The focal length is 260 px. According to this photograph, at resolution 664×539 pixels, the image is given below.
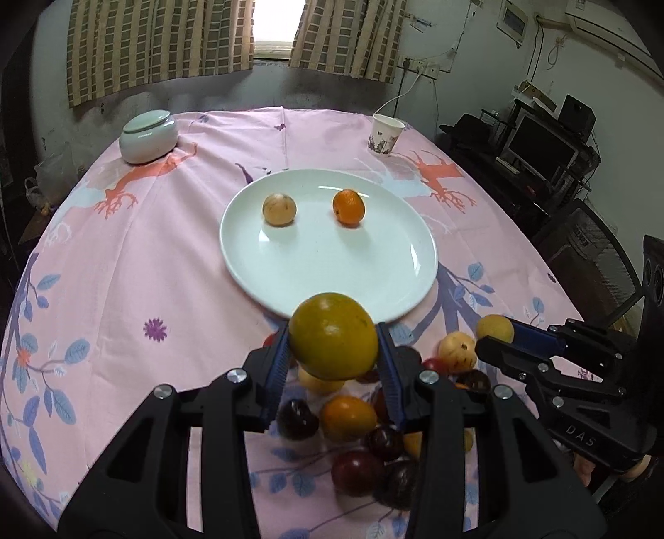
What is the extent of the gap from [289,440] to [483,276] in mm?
325

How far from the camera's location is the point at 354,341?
97 mm

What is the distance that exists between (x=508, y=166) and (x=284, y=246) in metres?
1.22

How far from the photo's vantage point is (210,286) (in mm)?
244

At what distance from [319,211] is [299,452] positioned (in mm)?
288

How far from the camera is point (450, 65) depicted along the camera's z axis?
0.96 m

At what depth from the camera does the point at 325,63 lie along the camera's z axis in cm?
80.2

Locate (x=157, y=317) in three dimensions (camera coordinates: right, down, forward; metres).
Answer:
(-0.173, 0.054, 0.207)

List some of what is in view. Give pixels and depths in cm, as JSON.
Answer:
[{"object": "counter", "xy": [125, 257], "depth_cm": 23.8}, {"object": "small tan fruit", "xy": [279, 210], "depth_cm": 29.3}, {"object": "lidded pale green jar", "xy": [148, 136], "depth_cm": 35.1}, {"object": "small yellow fruit", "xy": [494, 328], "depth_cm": 13.5}, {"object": "large yellow-green fruit", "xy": [333, 336], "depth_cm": 9.5}, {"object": "paper cup", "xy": [386, 135], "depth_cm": 47.7}]

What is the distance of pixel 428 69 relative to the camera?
3.196ft

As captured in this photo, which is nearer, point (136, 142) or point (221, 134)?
point (136, 142)

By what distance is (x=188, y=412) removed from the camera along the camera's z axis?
0.06 metres

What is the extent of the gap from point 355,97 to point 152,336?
1.26 m

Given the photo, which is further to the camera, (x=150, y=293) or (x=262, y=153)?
(x=262, y=153)

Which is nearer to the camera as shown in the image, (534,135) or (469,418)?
(469,418)

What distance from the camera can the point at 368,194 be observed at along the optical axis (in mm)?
370

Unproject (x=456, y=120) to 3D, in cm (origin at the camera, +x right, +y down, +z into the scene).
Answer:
(74.0, -85.1, 121.3)

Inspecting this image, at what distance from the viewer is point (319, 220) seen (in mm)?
334
